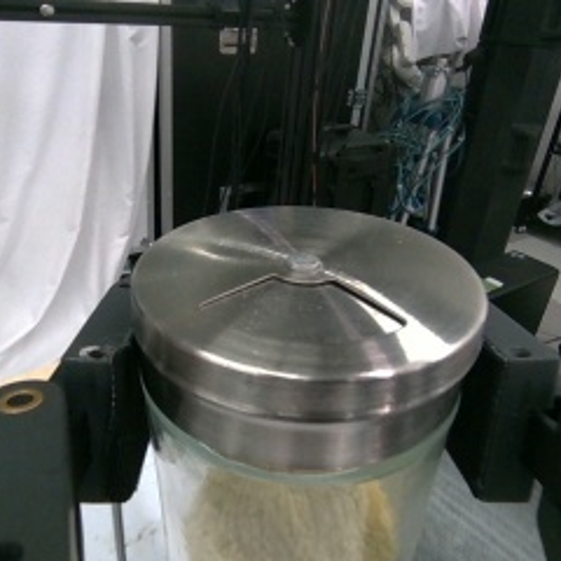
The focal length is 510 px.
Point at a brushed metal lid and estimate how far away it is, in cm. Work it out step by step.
Position in the image: (309, 309)
Opposite edges: (139, 340), (480, 340)
Size in pixels = 480 − 139 = 341 px
True size ≈ 4.8 cm
Depth = focal length × true size / size in pixels = 510 × 4.8 / 341 = 7.2 cm
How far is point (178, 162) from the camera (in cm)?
195.5
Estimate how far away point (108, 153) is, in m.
1.68
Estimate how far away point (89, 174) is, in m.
1.64
